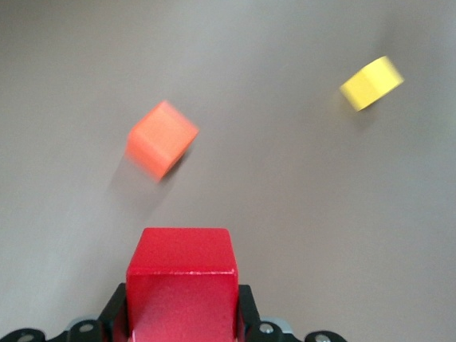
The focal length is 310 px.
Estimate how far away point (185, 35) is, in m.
0.418
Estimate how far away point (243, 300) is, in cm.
14.0
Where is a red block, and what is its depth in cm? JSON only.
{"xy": [181, 264], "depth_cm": 13.5}
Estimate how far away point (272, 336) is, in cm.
11.0
